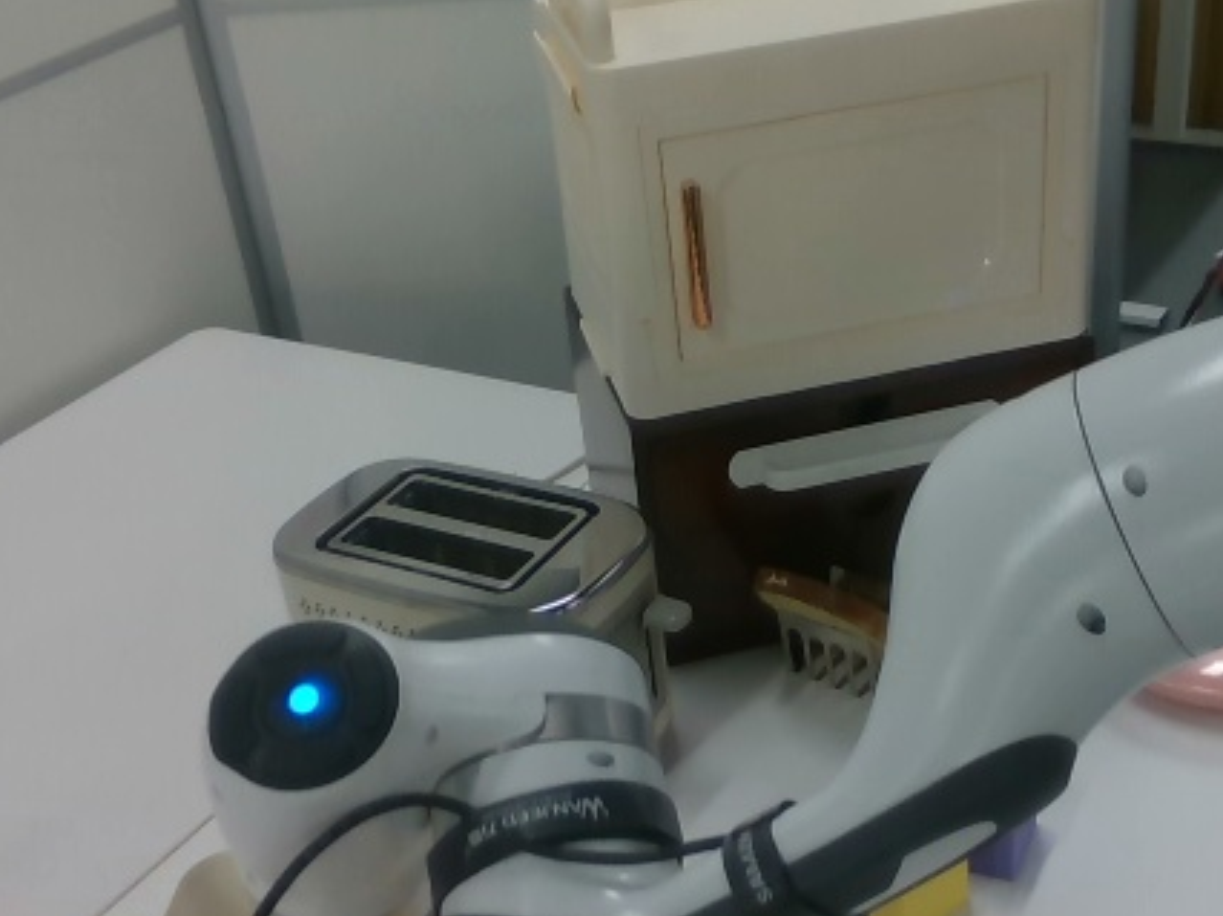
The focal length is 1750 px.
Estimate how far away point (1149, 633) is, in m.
0.580
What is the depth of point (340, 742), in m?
0.624
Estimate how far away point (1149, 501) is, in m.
0.563
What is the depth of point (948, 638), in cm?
58.8
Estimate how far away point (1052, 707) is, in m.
0.586
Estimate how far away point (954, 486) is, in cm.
60.0
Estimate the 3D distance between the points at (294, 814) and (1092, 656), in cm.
28.5
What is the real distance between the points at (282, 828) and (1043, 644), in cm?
27.9
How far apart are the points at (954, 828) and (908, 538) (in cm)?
10.1
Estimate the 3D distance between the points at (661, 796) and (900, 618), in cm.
13.8
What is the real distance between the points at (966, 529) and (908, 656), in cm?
4.7
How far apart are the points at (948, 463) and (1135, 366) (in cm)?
7.1
